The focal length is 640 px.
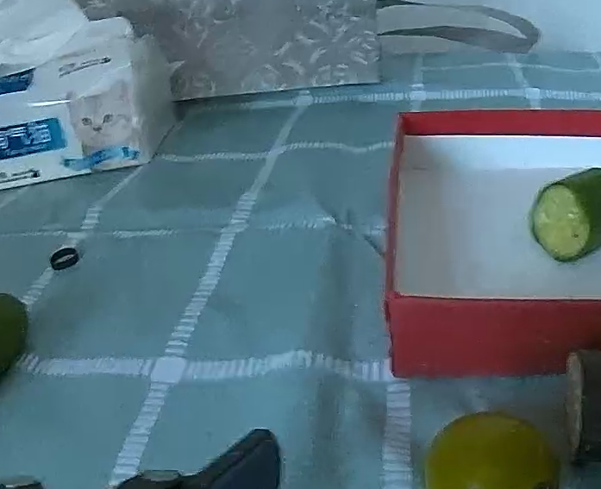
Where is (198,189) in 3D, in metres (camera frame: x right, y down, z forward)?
(-0.061, -0.033, 0.382)

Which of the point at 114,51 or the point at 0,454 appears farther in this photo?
the point at 114,51

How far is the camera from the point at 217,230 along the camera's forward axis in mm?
330

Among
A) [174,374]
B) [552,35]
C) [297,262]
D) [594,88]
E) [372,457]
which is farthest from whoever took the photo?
[552,35]

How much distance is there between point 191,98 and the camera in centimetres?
51.1

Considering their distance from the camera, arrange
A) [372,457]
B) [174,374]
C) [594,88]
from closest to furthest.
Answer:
[372,457] < [174,374] < [594,88]

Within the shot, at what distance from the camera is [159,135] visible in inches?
18.03

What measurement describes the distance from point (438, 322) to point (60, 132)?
311 mm

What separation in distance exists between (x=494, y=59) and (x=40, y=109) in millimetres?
418

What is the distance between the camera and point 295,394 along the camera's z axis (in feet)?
0.71

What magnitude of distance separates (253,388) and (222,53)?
1.157 ft

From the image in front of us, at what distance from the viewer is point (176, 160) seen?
431 millimetres

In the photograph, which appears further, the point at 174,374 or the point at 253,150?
the point at 253,150

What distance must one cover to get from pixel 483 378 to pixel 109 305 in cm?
16.6

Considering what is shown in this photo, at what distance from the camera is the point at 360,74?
502 millimetres

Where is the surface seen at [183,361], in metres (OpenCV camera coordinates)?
(-0.046, 0.044, 0.243)

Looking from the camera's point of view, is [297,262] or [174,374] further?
[297,262]

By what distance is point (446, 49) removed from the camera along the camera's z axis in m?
0.65

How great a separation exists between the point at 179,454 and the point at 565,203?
0.597 feet

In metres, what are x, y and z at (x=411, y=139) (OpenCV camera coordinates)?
(0.062, -0.060, 0.359)

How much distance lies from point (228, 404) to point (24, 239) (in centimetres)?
19.9

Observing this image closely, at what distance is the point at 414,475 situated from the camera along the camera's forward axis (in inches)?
7.06

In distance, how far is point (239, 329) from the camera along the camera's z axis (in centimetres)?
25.5
